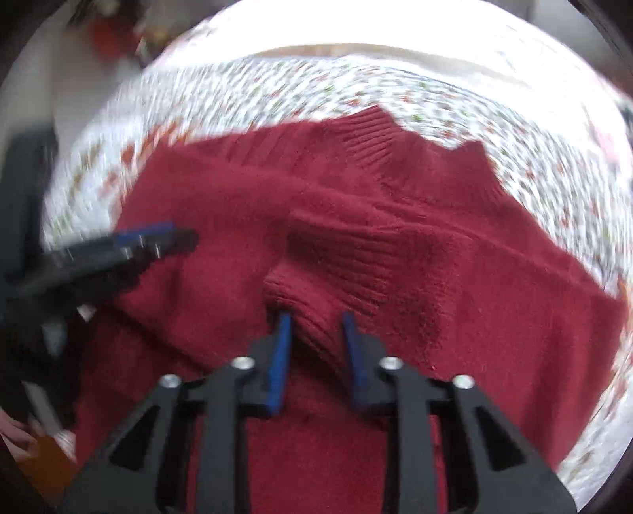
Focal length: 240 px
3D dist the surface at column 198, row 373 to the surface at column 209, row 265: 0.072m
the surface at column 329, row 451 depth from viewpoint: 0.107m
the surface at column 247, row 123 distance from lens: 0.219m
